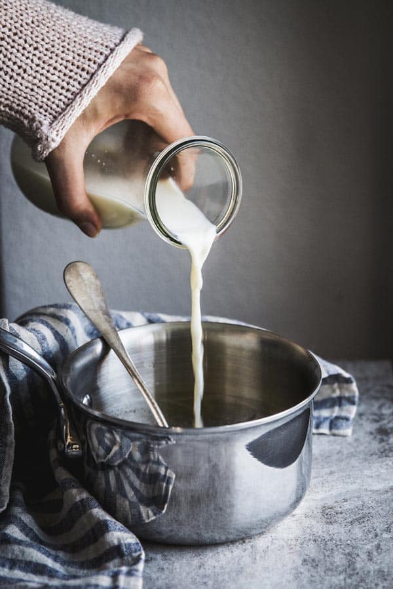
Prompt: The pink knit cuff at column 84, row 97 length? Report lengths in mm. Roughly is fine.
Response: 111 mm

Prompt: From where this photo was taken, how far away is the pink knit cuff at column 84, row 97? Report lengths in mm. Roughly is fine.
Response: 694 mm

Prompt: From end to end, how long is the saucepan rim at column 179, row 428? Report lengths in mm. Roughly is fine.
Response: 146 mm

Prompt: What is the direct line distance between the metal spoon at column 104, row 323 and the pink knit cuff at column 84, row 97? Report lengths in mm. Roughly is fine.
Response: 154 mm

